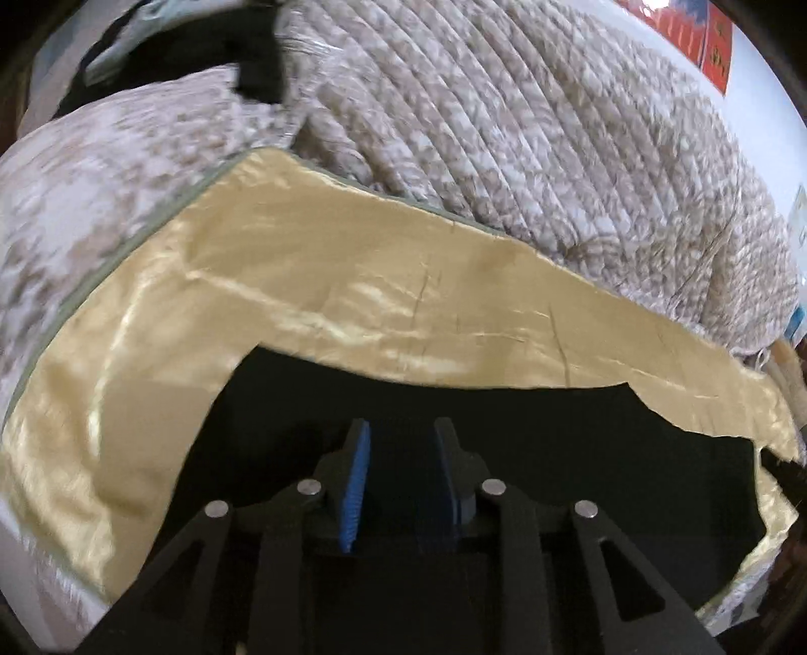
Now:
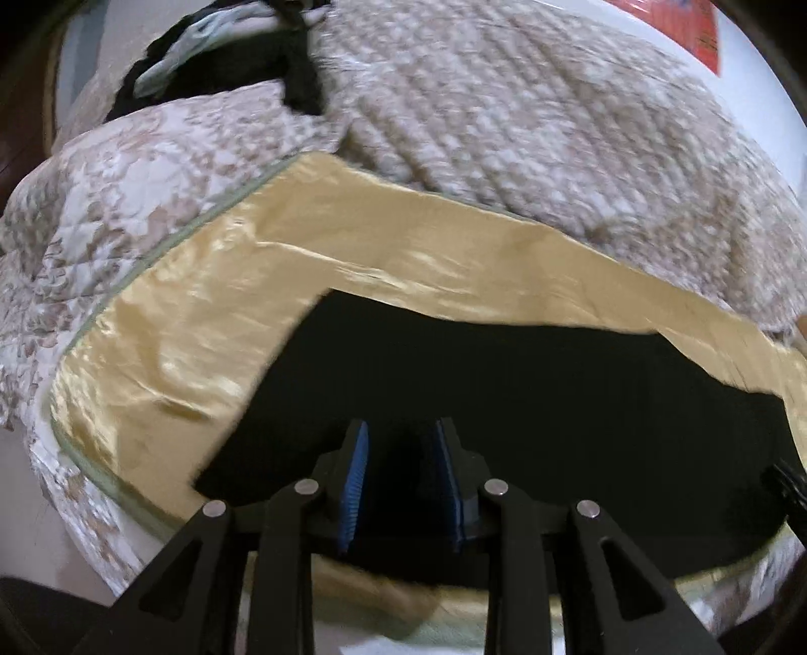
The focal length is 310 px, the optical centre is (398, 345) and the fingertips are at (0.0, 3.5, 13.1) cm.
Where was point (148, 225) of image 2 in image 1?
[68, 264]
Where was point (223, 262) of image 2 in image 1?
[148, 303]
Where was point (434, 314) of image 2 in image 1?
[374, 370]
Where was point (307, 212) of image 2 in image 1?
[247, 227]
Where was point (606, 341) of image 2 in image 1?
[570, 396]
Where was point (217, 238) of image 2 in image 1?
[143, 269]
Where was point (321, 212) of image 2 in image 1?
[263, 226]
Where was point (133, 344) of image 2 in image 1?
[62, 415]
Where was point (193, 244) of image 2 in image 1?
[118, 280]
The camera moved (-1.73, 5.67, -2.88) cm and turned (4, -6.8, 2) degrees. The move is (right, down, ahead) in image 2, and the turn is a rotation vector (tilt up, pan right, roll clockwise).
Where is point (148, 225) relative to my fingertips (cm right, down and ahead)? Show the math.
In image 1: (68, 264)
Lens distortion: too large to triangulate
Depth ≈ 17.8 cm
Right of the camera ≈ -20.6 cm
Down from the camera ≈ -9.9 cm
From the fingertips = (right, down, depth) - fingertips = (-20.6, -9.9, 17.8) - (0.0, 3.5, 13.1) = (-20.6, -13.4, 4.7) cm
Between the fingers? no
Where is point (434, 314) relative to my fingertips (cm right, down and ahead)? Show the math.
In image 1: (374, 370)
Lens distortion: small
With the camera's turn undone = (374, 370) rotated by (-4, 6.8, -2) degrees = (412, 392)
Shift in y = 392 - 314 = 78 px
Pixels from centre = 392 - 345 = 47 px
Depth = (focal length · move down - pixels from centre · move ahead) / shift = (310 · 5.67 - 47 · (-2.88)) / 78 = (1757.7 - (-135.36)) / 78 = 1893.06 / 78 = 24.3 cm
Right of the camera = (x - centre x) · depth / focal length = (434 - 398) · 24.3 / 310 = 2.8 cm
Down from the camera = (y - centre y) · depth / focal length = (314 - 345) · 24.3 / 310 = -2.4 cm
From the fingertips = (right, down, depth) - fingertips = (2.8, -2.4, 24.3) - (0.0, 3.5, 13.1) = (2.8, -5.9, 11.2) cm
Between the fingers? no
